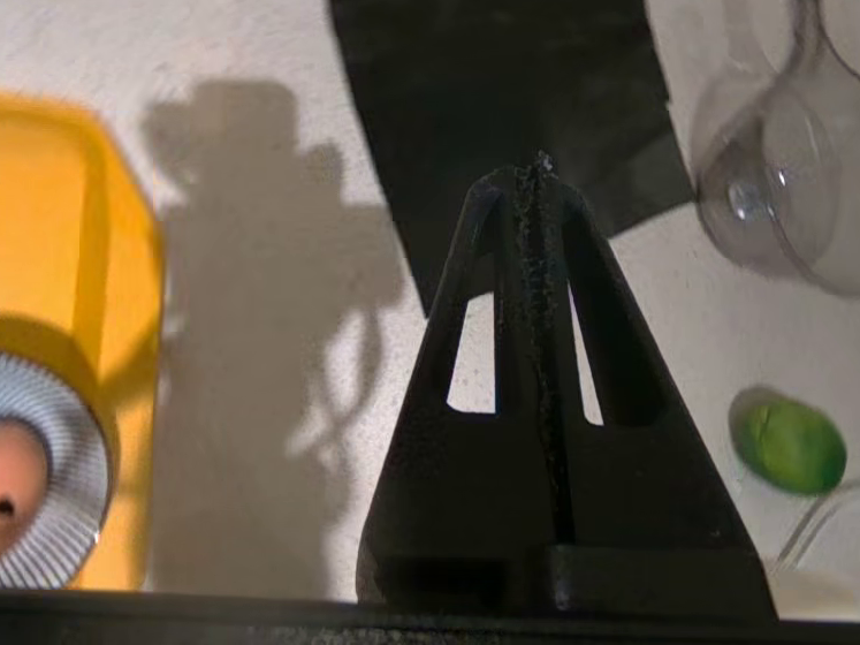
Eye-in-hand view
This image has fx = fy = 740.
what is distance of the lime to the camera

19.8 in

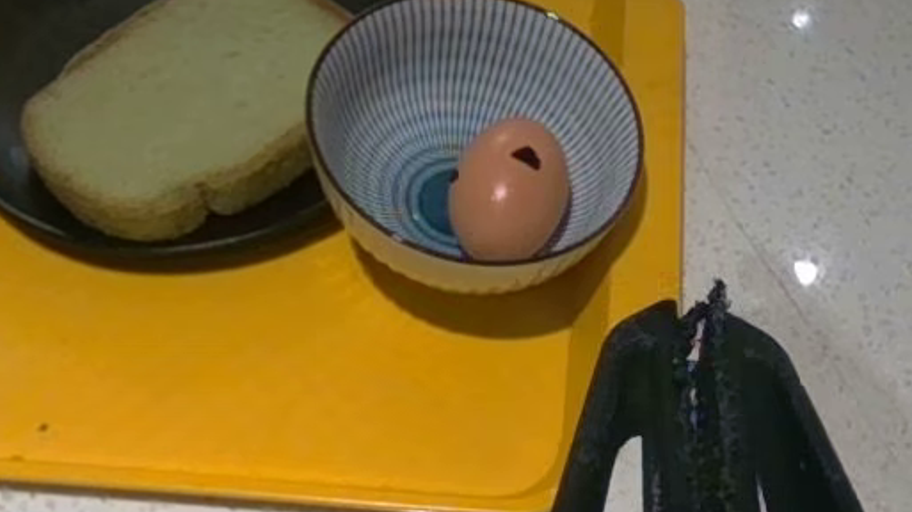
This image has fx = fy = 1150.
what is distance of the egg to the camera

14.3 in

